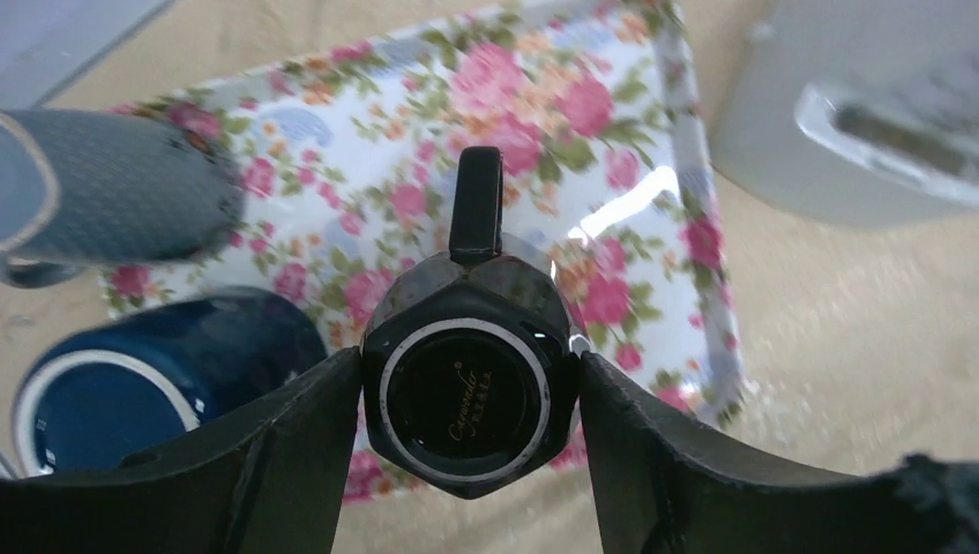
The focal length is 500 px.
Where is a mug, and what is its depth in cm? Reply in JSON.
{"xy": [124, 193], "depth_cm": 18.0}
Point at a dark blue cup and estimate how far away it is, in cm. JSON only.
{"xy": [148, 375], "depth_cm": 16.8}
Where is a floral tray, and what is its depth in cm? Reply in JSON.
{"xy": [555, 80], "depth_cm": 23.0}
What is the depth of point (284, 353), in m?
0.219
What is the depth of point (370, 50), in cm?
22.3
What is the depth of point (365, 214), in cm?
24.2
